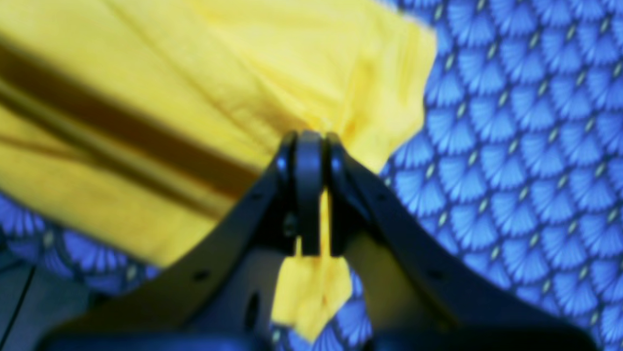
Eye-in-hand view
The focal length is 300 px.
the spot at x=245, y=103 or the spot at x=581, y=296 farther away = spot at x=581, y=296
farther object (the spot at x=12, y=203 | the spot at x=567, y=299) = spot at x=567, y=299
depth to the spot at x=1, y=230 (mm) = 135
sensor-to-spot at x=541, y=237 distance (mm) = 170
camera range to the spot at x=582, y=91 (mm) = 171
